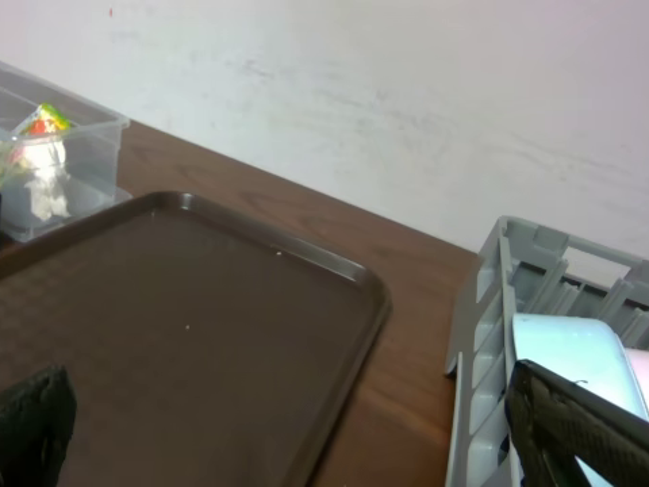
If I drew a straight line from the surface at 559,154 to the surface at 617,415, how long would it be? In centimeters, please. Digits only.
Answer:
52.3
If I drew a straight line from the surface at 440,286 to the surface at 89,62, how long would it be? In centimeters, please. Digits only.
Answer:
68.9
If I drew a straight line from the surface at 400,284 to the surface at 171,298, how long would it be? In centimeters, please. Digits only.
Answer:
24.5
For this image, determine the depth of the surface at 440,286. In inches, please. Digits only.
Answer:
19.9
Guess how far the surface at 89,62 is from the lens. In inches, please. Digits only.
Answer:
28.7
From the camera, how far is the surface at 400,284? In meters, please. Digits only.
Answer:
0.487
